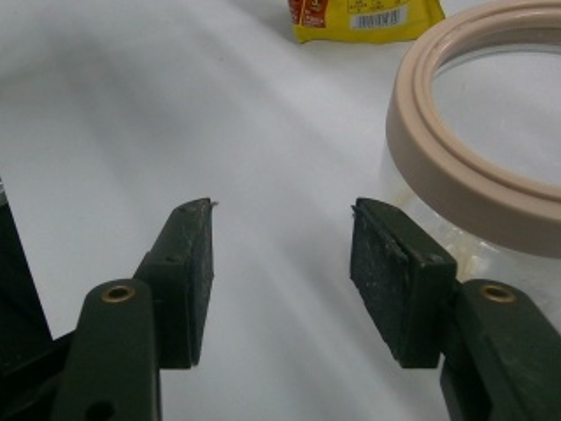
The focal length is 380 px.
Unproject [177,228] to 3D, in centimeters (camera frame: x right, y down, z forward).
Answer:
(-2.4, 0.4, 8.7)

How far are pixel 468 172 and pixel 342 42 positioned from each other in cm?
20.0

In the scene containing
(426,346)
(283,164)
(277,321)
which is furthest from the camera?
(283,164)

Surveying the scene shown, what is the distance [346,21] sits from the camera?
0.244 m

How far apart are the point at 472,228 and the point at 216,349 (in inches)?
4.59

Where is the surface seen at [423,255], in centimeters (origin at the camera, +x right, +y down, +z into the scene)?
(2.8, 0.9, 7.6)

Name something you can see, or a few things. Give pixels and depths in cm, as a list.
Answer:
- jar (514, 185): 8.7 cm

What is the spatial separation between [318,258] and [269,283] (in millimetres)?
26

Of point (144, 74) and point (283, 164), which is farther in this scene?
point (144, 74)

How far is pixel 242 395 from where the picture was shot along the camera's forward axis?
15.5 centimetres

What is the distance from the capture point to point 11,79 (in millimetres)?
291

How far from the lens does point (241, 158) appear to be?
22.1 cm

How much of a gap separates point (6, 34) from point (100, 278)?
0.927 feet

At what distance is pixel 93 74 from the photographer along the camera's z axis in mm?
280

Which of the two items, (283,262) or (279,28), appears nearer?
(283,262)

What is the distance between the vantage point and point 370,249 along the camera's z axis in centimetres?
9.4

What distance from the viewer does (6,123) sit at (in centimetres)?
26.5

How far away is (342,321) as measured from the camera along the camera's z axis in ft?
0.546
